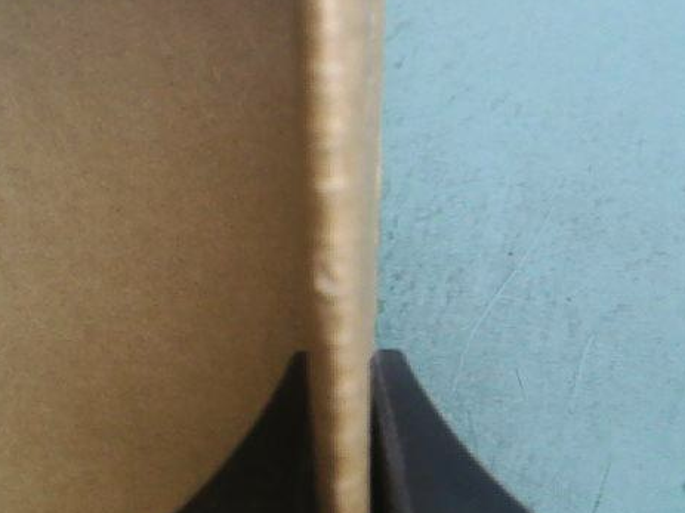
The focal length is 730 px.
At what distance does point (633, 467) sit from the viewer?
1.014ft

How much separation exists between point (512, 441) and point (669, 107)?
0.563 feet

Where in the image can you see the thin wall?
(342, 114)

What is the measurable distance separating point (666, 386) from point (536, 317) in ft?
0.197

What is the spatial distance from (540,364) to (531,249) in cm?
5.0

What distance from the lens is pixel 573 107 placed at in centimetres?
34.2

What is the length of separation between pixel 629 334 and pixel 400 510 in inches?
10.62

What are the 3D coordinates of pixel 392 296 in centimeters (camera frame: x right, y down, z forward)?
(2.2, 1.7, 32.1)

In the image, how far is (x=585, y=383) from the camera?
0.316m

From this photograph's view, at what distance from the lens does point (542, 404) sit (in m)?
0.314

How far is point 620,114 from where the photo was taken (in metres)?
0.342

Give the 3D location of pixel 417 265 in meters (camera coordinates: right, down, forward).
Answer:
(0.033, 0.004, 0.325)

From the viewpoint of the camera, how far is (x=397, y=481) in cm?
8.3

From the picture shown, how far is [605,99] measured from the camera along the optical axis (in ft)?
1.125

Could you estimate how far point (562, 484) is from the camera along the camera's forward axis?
307 millimetres
